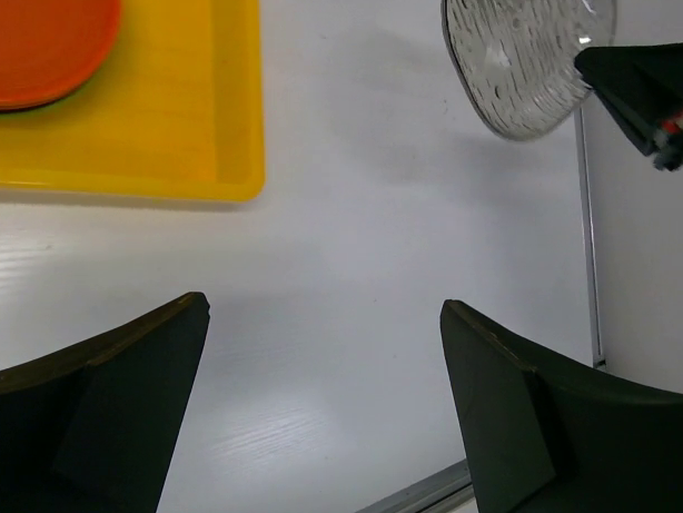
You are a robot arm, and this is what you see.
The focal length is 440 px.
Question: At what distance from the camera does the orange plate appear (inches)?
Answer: 10.2

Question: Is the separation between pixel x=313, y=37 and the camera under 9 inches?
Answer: No.

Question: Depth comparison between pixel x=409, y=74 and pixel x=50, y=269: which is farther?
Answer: pixel x=409, y=74

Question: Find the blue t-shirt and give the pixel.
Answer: Not found.

